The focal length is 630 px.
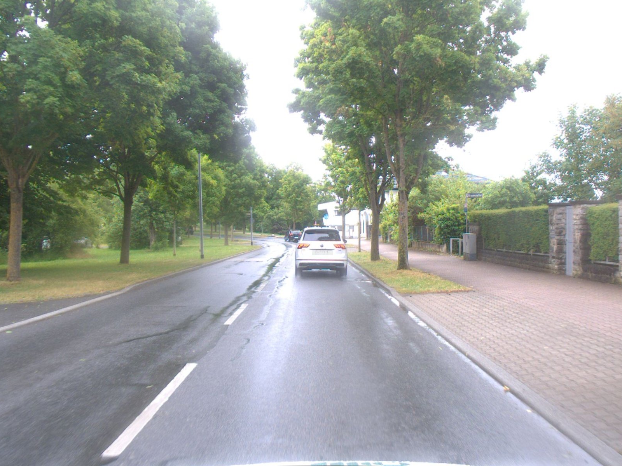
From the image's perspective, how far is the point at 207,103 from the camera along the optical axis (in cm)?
2517

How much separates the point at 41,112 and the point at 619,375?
45.0ft

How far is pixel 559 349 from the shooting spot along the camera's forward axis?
7608 mm

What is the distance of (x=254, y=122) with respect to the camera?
2713cm

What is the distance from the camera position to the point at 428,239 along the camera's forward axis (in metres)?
41.3

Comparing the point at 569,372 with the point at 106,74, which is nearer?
the point at 569,372

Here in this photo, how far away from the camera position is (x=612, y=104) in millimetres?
30677

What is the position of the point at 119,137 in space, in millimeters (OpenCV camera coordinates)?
(-5819, -2767, 19182)

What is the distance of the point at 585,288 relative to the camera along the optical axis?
45.9 ft

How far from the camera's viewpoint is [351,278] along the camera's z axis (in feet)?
65.3

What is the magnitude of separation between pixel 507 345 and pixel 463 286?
745 cm

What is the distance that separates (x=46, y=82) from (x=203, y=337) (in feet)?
24.8

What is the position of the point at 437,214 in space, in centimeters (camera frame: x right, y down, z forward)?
(711, -96, 3515)

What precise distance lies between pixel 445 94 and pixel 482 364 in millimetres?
12421

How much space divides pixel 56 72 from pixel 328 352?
377 inches

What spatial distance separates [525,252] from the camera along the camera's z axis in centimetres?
2210

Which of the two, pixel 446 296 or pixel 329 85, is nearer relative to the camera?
pixel 446 296

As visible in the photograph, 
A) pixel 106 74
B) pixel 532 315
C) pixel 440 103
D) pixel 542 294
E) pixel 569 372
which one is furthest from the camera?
pixel 440 103

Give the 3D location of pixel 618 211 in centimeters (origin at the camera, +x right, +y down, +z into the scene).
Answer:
(768, -51, 1549)

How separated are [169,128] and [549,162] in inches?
871

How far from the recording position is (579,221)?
17492mm

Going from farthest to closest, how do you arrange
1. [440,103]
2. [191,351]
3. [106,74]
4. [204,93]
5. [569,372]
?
1. [204,93]
2. [440,103]
3. [106,74]
4. [191,351]
5. [569,372]

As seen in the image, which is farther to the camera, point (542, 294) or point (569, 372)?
point (542, 294)
